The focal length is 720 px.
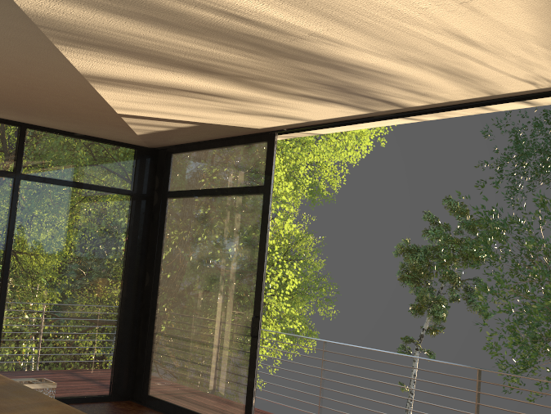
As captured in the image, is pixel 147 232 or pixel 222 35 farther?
pixel 147 232

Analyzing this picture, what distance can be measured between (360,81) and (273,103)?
2.72 feet

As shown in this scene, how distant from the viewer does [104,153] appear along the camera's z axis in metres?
6.95

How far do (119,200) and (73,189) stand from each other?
49 centimetres

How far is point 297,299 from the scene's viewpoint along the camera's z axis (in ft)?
56.5

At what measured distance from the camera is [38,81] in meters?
3.49

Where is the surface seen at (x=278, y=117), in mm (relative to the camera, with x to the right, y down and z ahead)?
(20, -610, 4911)

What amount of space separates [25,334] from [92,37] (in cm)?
469

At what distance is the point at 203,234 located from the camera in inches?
255

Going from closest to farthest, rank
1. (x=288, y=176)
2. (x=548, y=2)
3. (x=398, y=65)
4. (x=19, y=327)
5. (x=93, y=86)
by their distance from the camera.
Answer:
(x=548, y=2) < (x=398, y=65) < (x=93, y=86) < (x=19, y=327) < (x=288, y=176)

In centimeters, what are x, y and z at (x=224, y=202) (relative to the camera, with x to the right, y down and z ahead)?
(-44, -4, 629)

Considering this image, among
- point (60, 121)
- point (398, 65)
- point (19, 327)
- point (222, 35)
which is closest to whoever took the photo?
point (222, 35)

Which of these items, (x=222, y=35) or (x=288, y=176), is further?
(x=288, y=176)

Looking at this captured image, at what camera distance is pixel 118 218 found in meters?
7.03

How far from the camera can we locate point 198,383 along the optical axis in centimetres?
626

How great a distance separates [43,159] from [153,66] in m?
3.99

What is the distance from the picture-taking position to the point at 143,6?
2022 mm

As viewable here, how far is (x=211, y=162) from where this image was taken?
21.4ft

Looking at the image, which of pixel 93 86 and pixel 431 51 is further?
pixel 93 86

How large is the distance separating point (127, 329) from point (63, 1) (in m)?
5.49

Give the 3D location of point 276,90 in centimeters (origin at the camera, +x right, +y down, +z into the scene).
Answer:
(1, -59, 367)

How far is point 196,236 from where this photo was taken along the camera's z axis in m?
6.56

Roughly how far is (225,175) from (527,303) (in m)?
5.56
